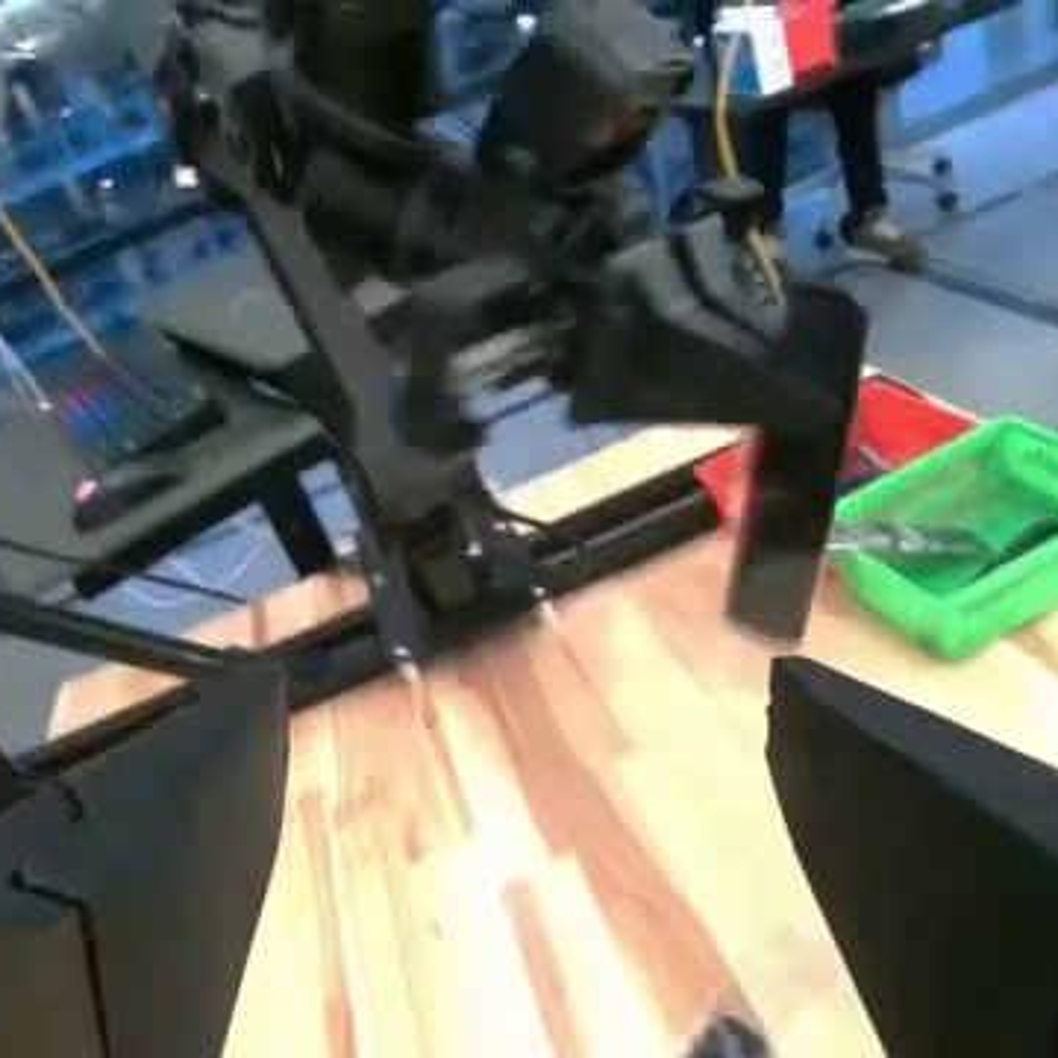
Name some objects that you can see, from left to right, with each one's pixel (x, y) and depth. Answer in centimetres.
- black computer mouse: [116, 495], 96.7 cm
- black computer keyboard: [142, 398], 120.5 cm
- red plastic basket: [894, 424], 67.3 cm
- red box: [897, 424], 67.0 cm

